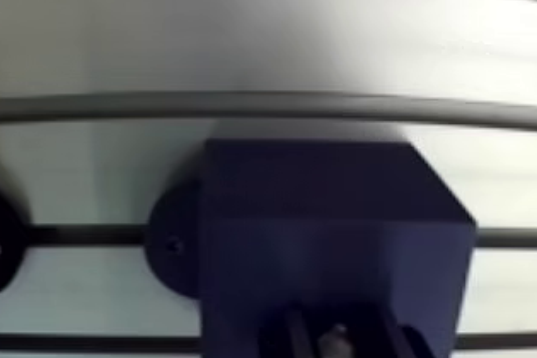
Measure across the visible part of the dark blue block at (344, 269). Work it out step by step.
Real span ≈ 7.4 cm
Endpoints: (200, 269), (467, 269)
Span in pixels = 467 − 200 = 267 px
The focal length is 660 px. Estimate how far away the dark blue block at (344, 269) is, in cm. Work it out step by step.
Depth = focal length × real span / span in pixels = 660 × 7.4 / 267 = 18.3 cm
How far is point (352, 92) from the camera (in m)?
0.22
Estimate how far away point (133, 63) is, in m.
0.21
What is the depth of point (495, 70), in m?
0.21
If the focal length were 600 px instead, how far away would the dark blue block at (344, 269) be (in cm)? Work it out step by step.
Depth = focal length × real span / span in pixels = 600 × 7.4 / 267 = 16.6 cm
